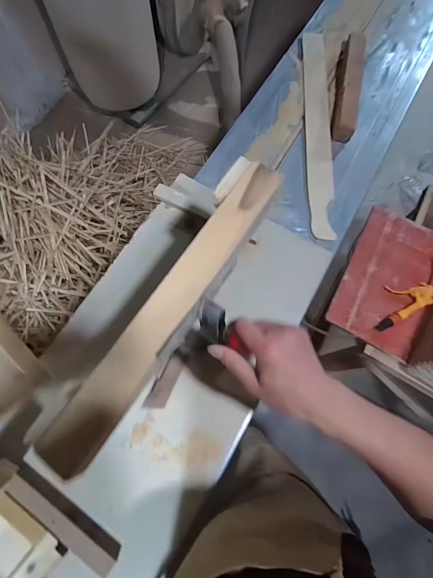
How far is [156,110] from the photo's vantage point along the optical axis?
78.11 inches

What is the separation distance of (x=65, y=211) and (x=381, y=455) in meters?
1.170

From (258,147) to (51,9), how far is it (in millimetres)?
1841

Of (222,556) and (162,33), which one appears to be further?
(162,33)

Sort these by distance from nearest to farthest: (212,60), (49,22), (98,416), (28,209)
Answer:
(98,416) < (28,209) < (49,22) < (212,60)

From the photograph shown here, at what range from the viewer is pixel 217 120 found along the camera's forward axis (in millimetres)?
2016

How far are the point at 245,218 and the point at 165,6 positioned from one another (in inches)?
89.06

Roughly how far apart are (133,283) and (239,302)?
11.41 inches

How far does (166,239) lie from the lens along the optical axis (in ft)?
2.174

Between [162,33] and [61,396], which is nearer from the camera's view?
[61,396]

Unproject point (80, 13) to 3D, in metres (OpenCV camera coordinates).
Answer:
(-0.817, -1.658, 1.817)

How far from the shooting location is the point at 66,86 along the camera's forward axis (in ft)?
6.882

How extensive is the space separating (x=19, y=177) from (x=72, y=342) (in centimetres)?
83.5

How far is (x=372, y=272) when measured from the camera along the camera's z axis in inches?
32.92

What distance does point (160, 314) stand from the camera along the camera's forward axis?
13.88 inches

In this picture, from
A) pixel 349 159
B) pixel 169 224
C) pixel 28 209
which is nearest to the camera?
pixel 169 224

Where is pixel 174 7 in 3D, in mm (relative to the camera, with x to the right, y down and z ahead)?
(-267, -1776, 1904)

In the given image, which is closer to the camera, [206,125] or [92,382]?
[92,382]

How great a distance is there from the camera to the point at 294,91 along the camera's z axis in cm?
86.7

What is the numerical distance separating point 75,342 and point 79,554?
34.1 centimetres

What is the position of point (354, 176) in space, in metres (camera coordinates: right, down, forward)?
(0.344, -0.281, 0.753)

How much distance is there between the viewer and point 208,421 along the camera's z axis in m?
0.545

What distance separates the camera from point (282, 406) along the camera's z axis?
1.112 ft
